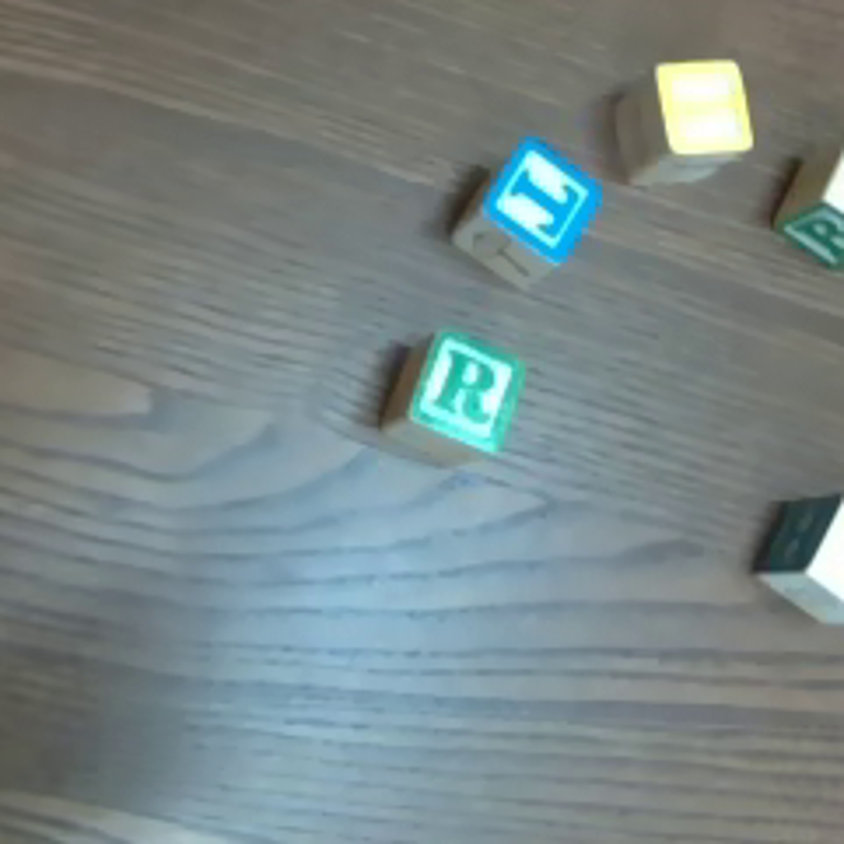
I'm curious how wide the blue-lettered cube at (x=527, y=215) is.
(1) 0.032 m (2) 0.015 m
(1) 0.032 m
width check, the green-edged cube at (x=450, y=407) vs 0.07 m: is it wider
(1) Yes (2) No
(2) No
